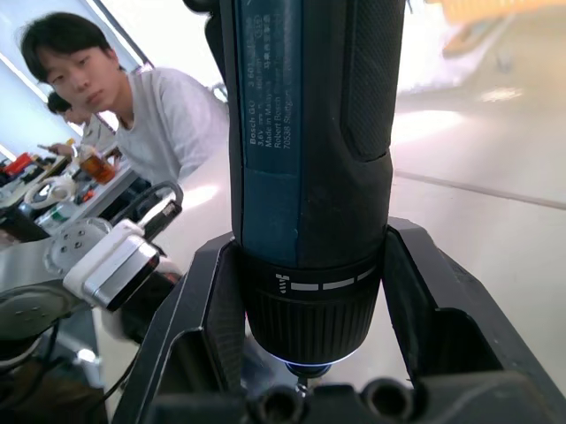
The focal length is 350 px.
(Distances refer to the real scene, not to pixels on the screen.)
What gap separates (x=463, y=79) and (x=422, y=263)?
450 mm

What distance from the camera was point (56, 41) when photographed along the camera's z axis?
2.653 ft

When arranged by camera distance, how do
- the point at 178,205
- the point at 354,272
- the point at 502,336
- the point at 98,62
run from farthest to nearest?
the point at 98,62, the point at 178,205, the point at 354,272, the point at 502,336

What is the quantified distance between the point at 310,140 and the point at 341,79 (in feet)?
0.04

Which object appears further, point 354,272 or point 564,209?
point 564,209

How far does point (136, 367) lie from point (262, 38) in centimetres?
6.2

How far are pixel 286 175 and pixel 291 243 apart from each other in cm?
1.5

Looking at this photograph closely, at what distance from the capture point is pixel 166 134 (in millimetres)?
916

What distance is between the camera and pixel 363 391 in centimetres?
5.2

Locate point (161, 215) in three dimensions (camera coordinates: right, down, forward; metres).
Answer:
(-0.081, 0.004, 0.233)

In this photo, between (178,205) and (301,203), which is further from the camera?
(178,205)

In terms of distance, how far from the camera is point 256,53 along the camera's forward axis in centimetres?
6.4

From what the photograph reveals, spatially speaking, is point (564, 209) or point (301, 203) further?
point (564, 209)

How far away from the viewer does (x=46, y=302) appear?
22.9cm

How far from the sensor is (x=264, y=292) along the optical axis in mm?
85

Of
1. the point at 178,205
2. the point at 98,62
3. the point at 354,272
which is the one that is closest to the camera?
the point at 354,272

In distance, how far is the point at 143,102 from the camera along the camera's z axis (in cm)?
91.6

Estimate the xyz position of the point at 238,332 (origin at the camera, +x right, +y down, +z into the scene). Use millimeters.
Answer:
(-10, 29, 81)

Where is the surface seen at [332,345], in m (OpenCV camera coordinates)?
(0.013, 0.035, 0.090)

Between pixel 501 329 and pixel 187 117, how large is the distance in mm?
904

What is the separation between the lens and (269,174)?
0.07m

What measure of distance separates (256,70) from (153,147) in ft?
3.22

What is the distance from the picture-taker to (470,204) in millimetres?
292
